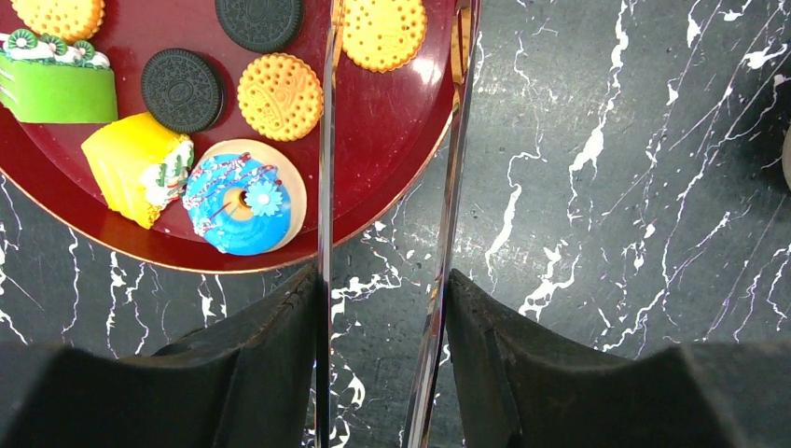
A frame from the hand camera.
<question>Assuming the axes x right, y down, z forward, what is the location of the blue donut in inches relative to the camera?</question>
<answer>(-3.3, -1.0, 8.6)</answer>
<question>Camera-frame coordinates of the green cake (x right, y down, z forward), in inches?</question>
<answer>(-6.7, -3.1, 8.0)</answer>
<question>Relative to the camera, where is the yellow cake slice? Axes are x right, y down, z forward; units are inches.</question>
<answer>(-5.2, -1.5, 8.3)</answer>
